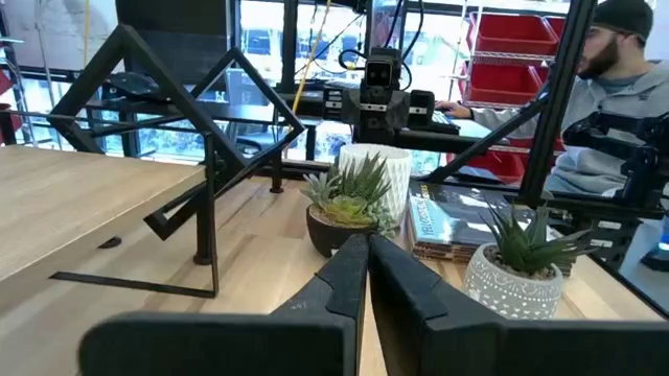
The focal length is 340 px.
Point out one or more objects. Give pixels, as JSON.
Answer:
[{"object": "person", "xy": [618, 72]}]

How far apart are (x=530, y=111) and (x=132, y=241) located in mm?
778

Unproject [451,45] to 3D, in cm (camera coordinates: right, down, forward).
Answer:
(100.1, -128.9, 297.1)

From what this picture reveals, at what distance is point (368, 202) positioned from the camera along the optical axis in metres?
0.47

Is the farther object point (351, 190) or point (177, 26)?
point (177, 26)

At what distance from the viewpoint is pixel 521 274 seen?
1.163 feet

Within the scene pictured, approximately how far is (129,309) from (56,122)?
0.24m

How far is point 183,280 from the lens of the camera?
40.6cm

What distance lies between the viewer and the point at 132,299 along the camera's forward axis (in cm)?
36.7

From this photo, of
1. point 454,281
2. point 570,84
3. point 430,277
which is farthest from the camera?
point 570,84

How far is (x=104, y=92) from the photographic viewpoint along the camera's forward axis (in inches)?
16.79

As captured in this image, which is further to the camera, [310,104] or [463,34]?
[463,34]

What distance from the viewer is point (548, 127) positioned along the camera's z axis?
68.0cm

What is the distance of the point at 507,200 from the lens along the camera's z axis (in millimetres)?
746

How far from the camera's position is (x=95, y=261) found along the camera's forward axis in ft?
1.40

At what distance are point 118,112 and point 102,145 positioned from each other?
1.84 inches

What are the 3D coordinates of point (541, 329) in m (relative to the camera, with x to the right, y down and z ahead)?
(0.021, 0.014, 0.034)

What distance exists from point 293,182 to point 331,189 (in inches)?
12.63
